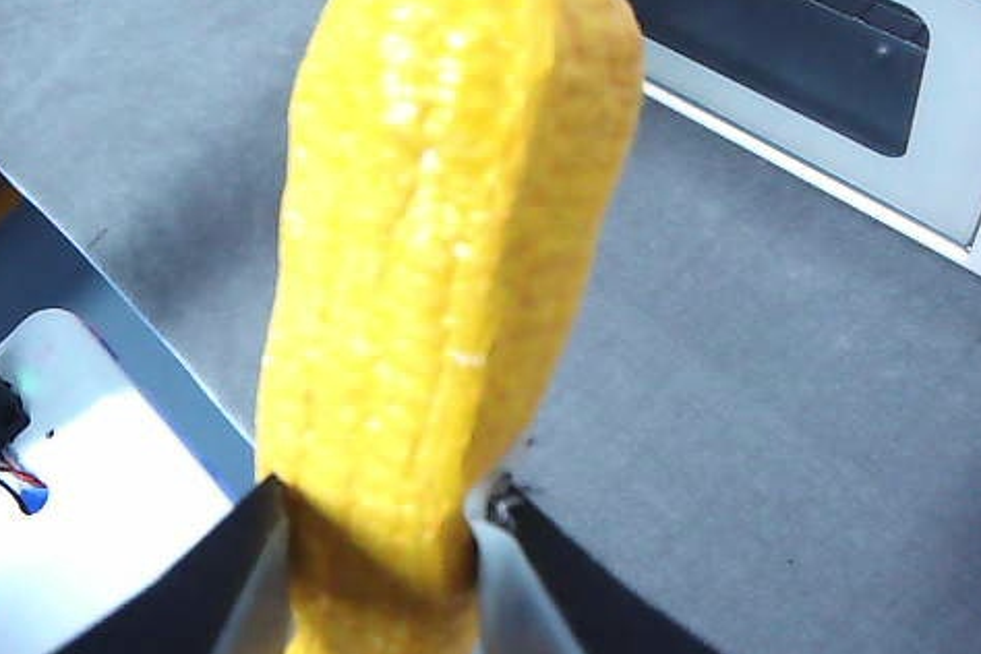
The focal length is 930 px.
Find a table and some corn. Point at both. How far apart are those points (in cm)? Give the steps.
Table: at (746, 427), depth ≈ 42.0 cm
Corn: at (427, 301), depth ≈ 10.4 cm
Offset in the image plane ≈ 16.4 cm
Depth offset = 42.0 - 10.4 = 31.6 cm
Straight-line distance = √(offset in the image plane² + depth offset²) = √(16.4² + 31.6²) = 35.6 cm
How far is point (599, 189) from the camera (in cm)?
10.5
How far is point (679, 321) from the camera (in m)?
0.45
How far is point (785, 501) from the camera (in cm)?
40.2
